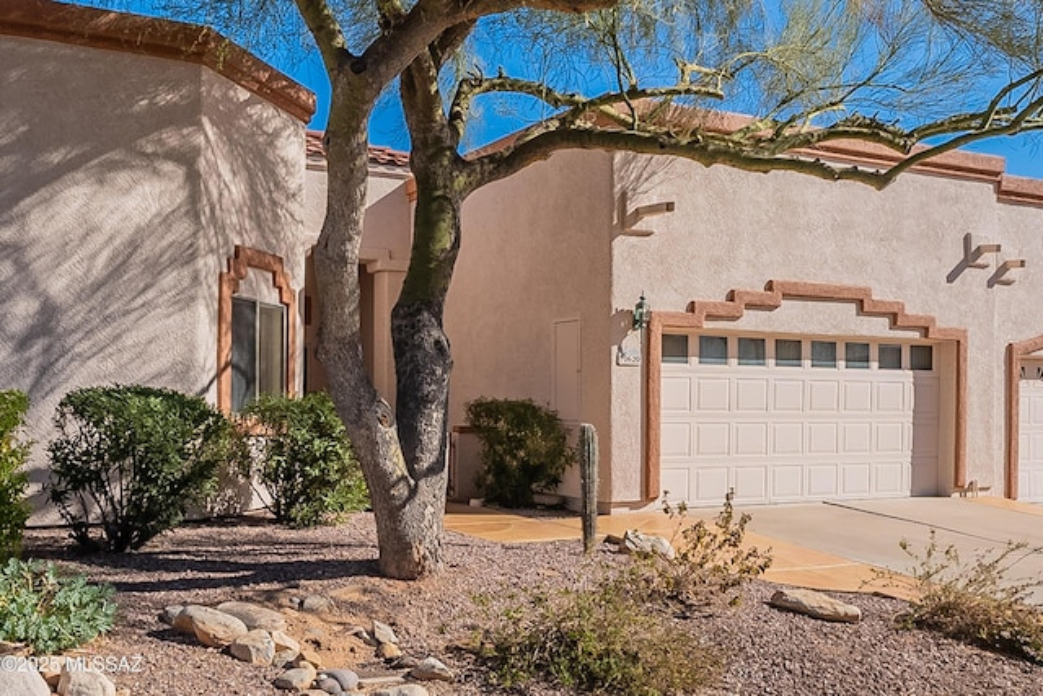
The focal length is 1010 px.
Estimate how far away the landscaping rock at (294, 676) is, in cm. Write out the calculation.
Edge pixels: (274, 686), (316, 670)
True size ≈ 22.3 cm
Size in the image = √((316 − 274)² + (686 − 670)²) = 45 px
Distance from the camera = focal length × true size ÷ size in the image = 1010 × 22.3 ÷ 45 = 500.5 cm
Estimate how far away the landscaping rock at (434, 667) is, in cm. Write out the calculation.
Edge pixels: (409, 672), (454, 674)
True size ≈ 23.7 cm
Size in the image = √((454 − 409)² + (674 − 672)²) = 45 px
Distance from the camera = focal length × true size ÷ size in the image = 1010 × 23.7 ÷ 45 = 531.9 cm
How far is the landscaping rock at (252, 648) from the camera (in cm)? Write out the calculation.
Edge pixels: (228, 648), (275, 648)
True size ≈ 24.9 cm
Size in the image = 275 − 228 = 47 px
Distance from the camera = focal length × true size ÷ size in the image = 1010 × 24.9 ÷ 47 = 535.1 cm
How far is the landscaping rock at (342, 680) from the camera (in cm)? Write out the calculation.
Edge pixels: (321, 676), (358, 676)
True size ≈ 18.8 cm
Size in the image = 358 − 321 = 37 px
Distance from the camera = focal length × true size ÷ size in the image = 1010 × 18.8 ÷ 37 = 513.2 cm
